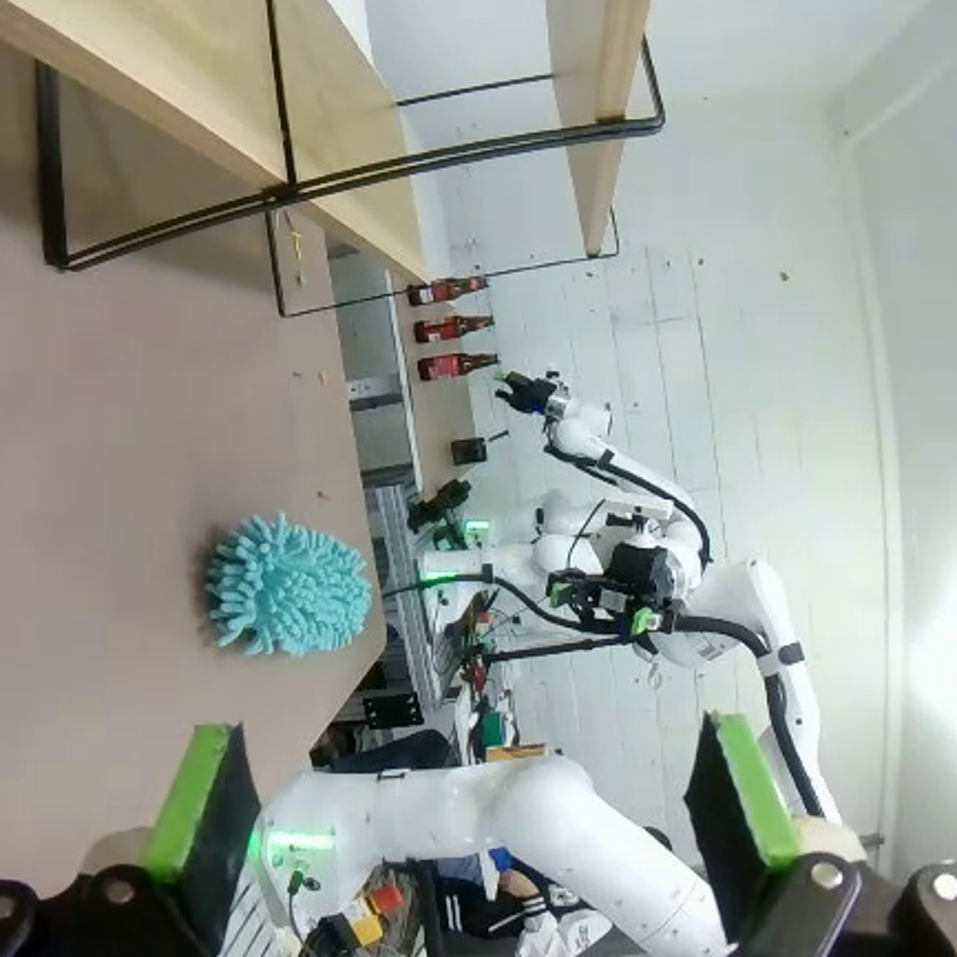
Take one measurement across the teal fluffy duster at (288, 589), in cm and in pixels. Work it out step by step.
Actual size: about 10.4 cm
Edge pixels: (288, 522), (288, 653)
Apparent size = 653 - 522 = 131 px
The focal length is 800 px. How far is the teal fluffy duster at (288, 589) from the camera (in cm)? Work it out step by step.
Distance = focal length * actual size / apparent size = 800 * 10.4 / 131 = 63.5 cm
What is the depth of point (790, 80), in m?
2.559
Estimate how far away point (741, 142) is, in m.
2.760
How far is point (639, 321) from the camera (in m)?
2.953
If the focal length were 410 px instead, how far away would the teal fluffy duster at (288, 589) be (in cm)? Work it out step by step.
Distance = focal length * actual size / apparent size = 410 * 10.4 / 131 = 32.5 cm
